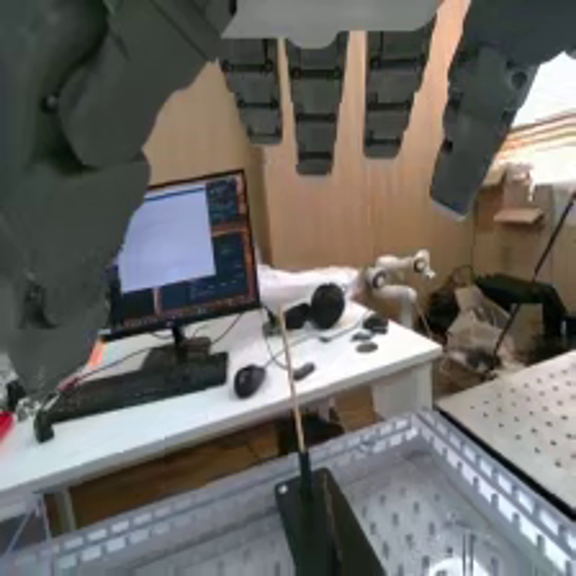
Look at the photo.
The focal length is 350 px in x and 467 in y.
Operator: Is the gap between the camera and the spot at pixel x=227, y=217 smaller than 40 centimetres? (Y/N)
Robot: N
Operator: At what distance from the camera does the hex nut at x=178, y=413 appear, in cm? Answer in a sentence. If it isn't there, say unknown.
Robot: unknown
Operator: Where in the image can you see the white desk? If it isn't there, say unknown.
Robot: x=194, y=420
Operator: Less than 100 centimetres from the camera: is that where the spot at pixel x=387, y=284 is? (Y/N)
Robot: N
